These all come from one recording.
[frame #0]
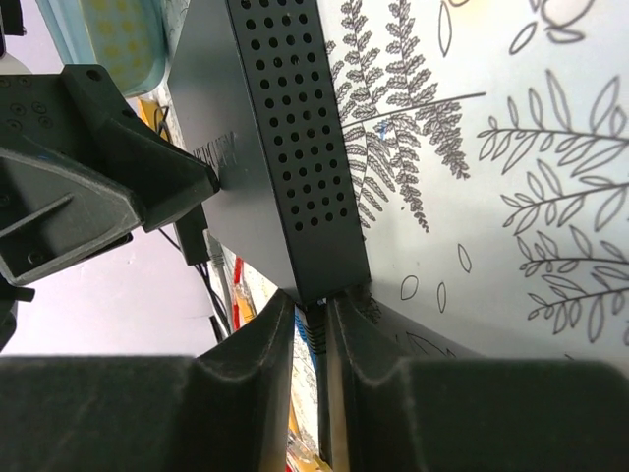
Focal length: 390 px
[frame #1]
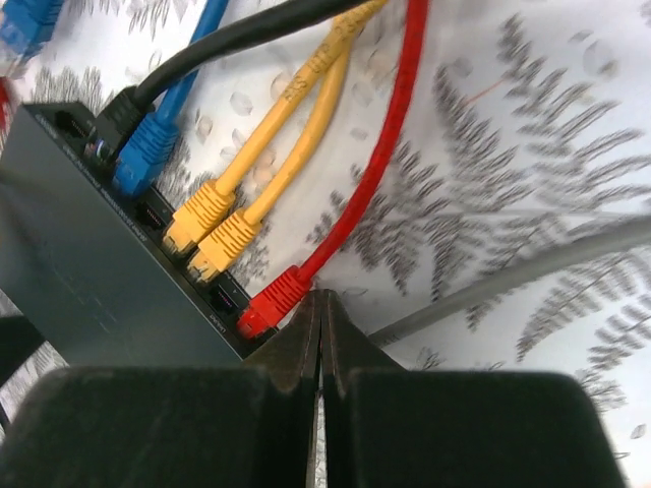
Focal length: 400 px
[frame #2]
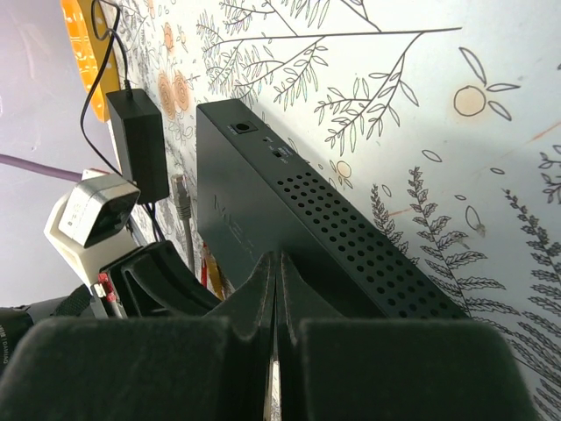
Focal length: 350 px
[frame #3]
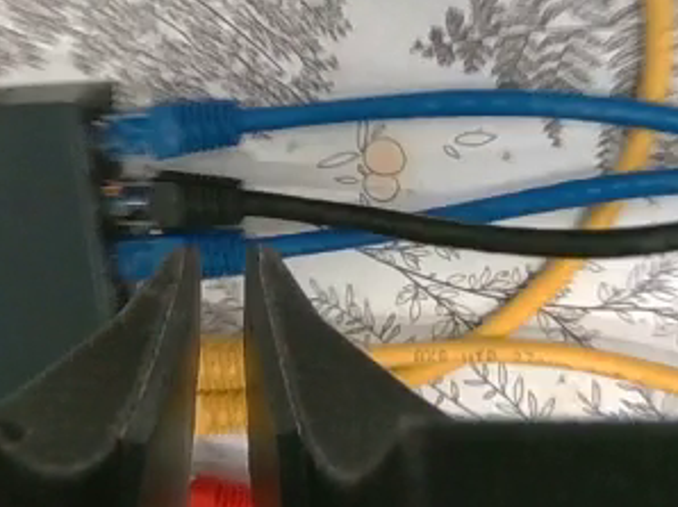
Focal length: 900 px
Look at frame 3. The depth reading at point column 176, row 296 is 12 cm.
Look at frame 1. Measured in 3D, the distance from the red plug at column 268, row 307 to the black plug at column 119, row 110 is 9 cm.
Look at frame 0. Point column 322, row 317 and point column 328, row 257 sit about 3 cm from each other.
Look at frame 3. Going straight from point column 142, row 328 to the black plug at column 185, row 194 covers 11 cm.
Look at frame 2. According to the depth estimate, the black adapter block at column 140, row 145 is 33 cm from the camera.
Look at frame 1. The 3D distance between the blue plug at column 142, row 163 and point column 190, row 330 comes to 6 cm.
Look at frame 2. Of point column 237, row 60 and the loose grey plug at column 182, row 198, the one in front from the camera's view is point column 237, row 60.
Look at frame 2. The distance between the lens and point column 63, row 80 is 59 cm.
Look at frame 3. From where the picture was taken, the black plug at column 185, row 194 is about 21 cm away.
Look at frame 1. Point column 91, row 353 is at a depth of 18 cm.
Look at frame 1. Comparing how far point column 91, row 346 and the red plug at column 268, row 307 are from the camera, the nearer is the red plug at column 268, row 307.
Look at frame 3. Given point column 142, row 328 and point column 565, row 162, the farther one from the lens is point column 565, row 162.
